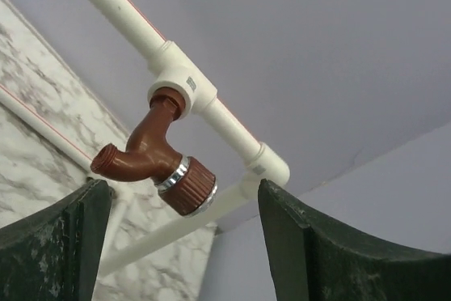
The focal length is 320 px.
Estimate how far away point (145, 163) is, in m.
0.199
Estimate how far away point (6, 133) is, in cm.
54.9
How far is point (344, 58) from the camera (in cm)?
60.7
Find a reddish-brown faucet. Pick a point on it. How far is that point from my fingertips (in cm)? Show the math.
Where the fingertips would meet: at (182, 184), depth ≈ 14.9 cm
Reddish-brown faucet: at (186, 184), depth ≈ 20.9 cm
Ahead = object depth - fingertip depth = 20.9 - 14.9 = 6.0 cm
Right of the fingertips ≈ 0.0 cm
Down from the fingertips ≈ 0.8 cm
Distance = sqrt(ahead^2 + right^2 + down^2) = sqrt(6.0^2 + 0.0^2 + 0.8^2) = 6.1 cm
